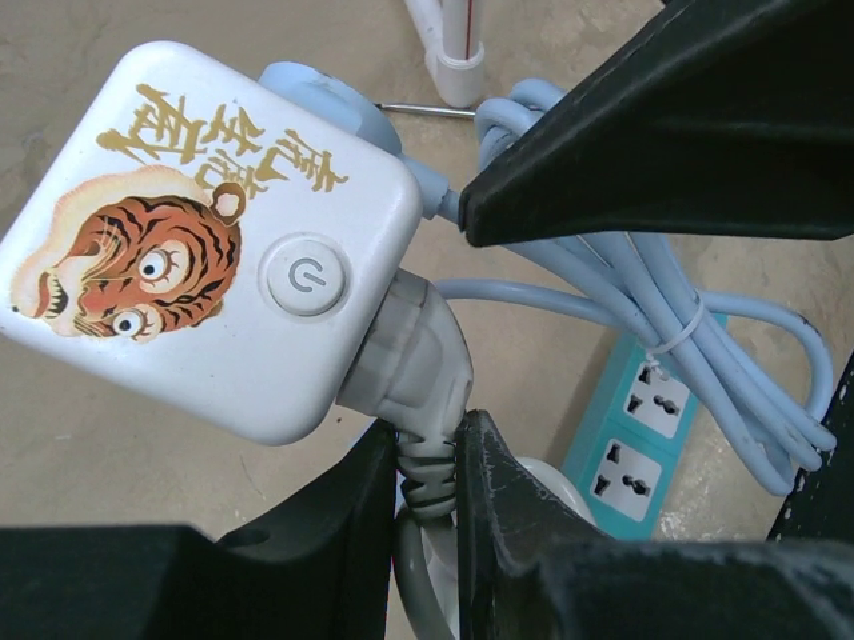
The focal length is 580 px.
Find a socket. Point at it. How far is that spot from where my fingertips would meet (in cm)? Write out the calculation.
Where the fingertips would meet: at (436, 419), depth ≈ 14.8 cm
Socket: at (626, 479), depth ≈ 30.9 cm
Forward = object depth - fingertip depth = 30.9 - 14.8 = 16.1 cm
Right of the fingertips ≈ 9.3 cm
Down from the fingertips ≈ 5.9 cm
Distance = sqrt(forward^2 + right^2 + down^2) = sqrt(16.1^2 + 9.3^2 + 5.9^2) = 19.5 cm
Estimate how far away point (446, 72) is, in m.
0.39
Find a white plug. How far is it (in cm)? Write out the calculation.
Location: (194, 263)
Edges: (51, 167), (368, 326)
Size in pixels = sqrt((368 - 51)^2 + (326 - 167)^2) = 355 px
Real size ≈ 5.5 cm
Distance = focal length * real size / size in pixels = 580 * 5.5 / 355 = 9.0 cm
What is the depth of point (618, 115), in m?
0.09
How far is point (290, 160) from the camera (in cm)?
9.7
